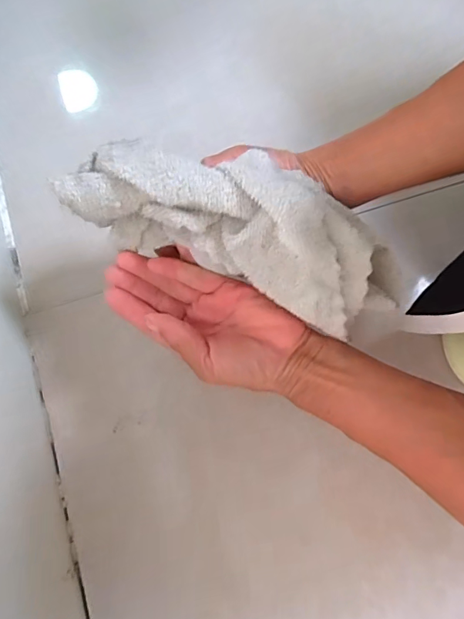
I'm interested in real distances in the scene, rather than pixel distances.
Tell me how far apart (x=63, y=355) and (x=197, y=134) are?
0.927ft

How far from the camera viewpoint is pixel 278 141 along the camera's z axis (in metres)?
0.525

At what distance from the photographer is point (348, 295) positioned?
298 millimetres

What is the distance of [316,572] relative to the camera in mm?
374

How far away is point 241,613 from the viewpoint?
1.198ft

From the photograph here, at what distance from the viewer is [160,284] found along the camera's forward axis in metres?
0.335

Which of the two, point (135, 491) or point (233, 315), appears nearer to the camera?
point (233, 315)

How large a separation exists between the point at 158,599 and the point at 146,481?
92 millimetres

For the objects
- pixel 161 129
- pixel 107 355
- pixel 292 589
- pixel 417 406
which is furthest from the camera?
pixel 161 129

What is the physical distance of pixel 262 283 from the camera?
295 mm

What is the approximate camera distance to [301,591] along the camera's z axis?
1.218 feet

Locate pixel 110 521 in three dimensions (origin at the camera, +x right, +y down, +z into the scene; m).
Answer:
(-0.105, 0.184, 0.390)

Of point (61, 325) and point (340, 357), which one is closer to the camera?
point (340, 357)

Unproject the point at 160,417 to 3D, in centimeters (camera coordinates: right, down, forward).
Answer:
(-6.7, 10.0, 41.6)

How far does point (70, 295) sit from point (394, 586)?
1.285 feet

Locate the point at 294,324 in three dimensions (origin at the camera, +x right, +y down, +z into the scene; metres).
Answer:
(0.045, 0.011, 0.320)

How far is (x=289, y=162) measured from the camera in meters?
0.353

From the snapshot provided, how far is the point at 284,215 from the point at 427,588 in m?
0.332

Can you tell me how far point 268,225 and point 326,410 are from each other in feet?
0.433

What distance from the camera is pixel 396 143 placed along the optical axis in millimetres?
315

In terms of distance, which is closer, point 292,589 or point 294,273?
point 294,273

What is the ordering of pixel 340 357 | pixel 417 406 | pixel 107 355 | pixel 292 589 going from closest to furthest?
pixel 417 406 → pixel 340 357 → pixel 292 589 → pixel 107 355

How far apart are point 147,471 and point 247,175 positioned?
0.899 feet
